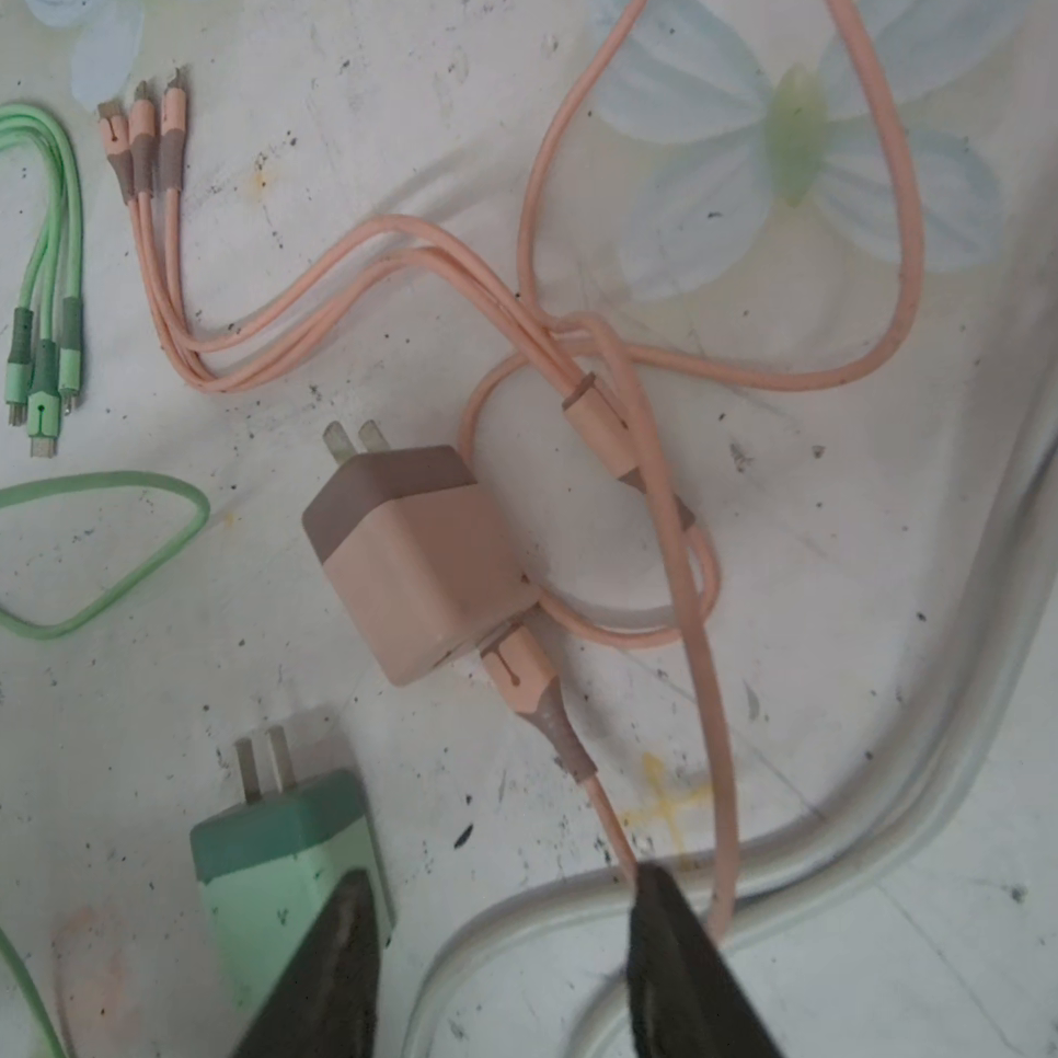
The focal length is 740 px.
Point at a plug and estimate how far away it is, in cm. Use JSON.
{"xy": [410, 539], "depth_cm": 16.3}
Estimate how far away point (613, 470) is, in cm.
17.3
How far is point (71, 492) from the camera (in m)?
0.259
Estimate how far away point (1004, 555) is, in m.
0.144
